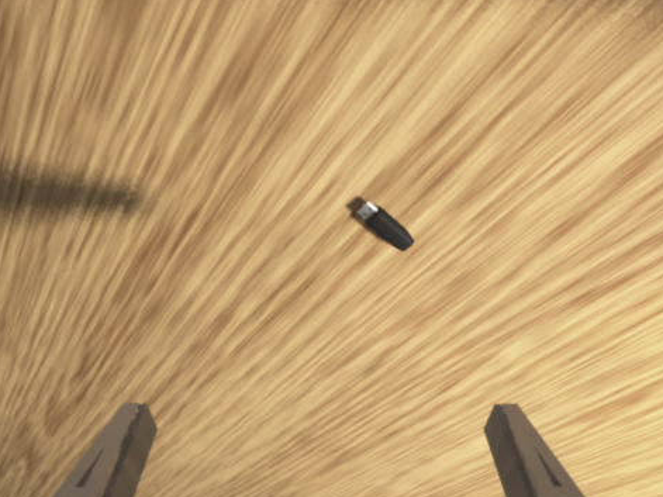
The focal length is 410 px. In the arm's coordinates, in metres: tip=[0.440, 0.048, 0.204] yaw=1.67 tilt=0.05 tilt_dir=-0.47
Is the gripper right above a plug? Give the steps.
Plug: at (386, 225)
Spot straight below the gripper: (329, 204)
Error right in the picture ≈ 0.028 m
Error up in the picture ≈ -0.006 m
Picture right, in the arm's axes = (cos(yaw), sin(yaw)) = (cos(1.67), sin(1.67)) = (-0.099, 0.995)
Picture up, in the arm's axes = (-sin(yaw), cos(yaw)) = (-0.995, -0.099)
Move = error right × picture right + error up × picture up = 0.028 × (-0.099, 0.995) + (-0.006) × (-0.995, -0.099) = (0.003, 0.028) m
Target = tip + move = (0.440, 0.048) + (0.003, 0.028) = (0.443, 0.076) m
Length of the move = √(0.003² + 0.028²) = 0.028 m
Lined up (within 0.02 m)? 0.028 ≥ 0.02, so no
